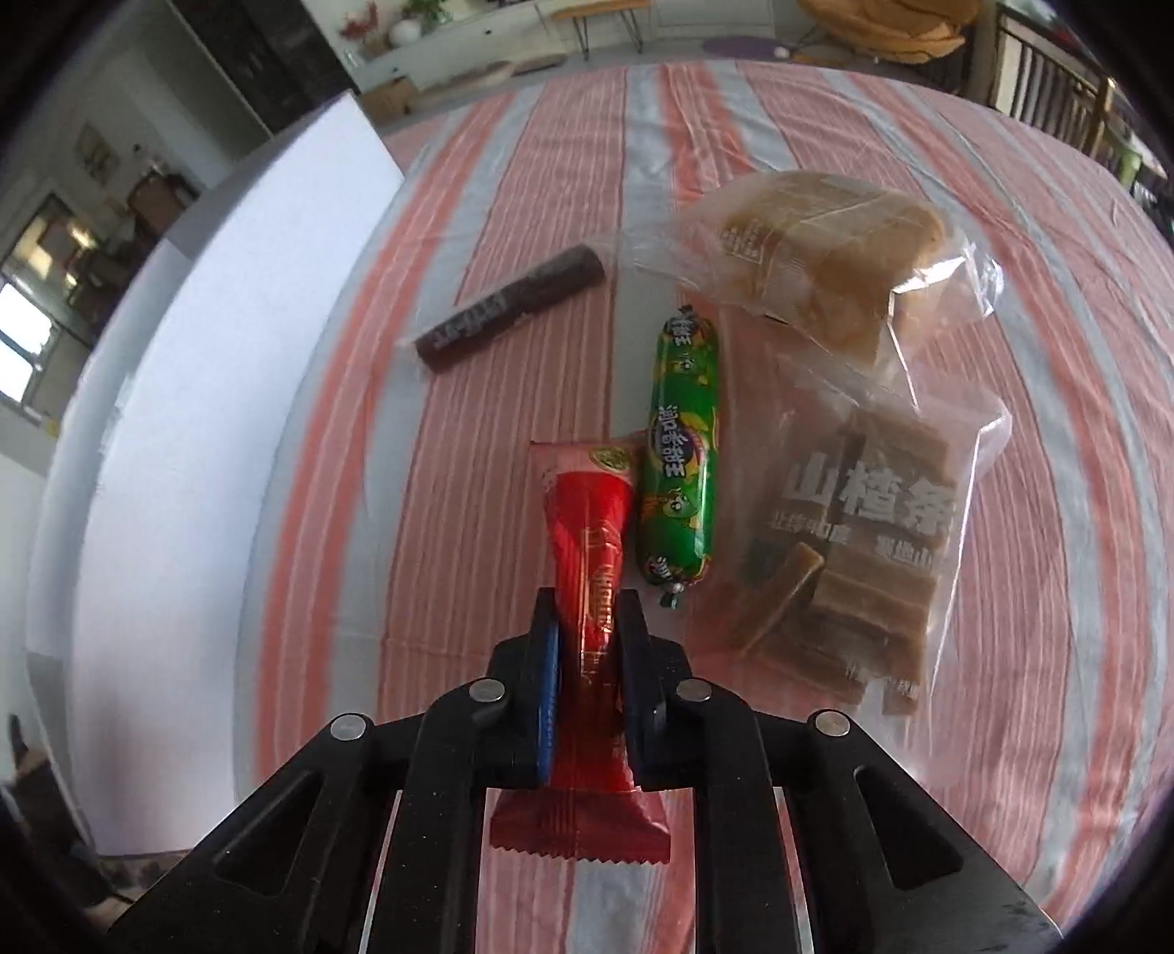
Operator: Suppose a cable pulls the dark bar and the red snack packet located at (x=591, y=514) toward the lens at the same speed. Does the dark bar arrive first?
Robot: no
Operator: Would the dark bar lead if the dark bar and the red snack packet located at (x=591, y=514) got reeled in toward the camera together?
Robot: no
